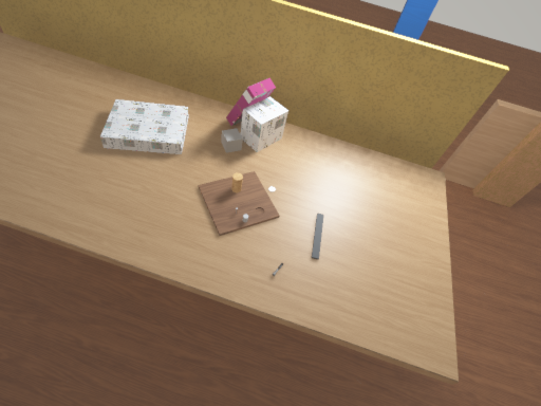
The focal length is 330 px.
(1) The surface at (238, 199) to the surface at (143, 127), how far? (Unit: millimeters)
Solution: approx. 353 mm
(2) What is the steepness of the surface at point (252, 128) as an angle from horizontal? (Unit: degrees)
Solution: approx. 90 deg
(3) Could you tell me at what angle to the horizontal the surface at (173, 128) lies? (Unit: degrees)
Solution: approx. 0 deg
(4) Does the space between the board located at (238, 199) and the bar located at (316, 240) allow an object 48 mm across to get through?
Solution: yes
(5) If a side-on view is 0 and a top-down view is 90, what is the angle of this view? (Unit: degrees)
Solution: approx. 52 deg
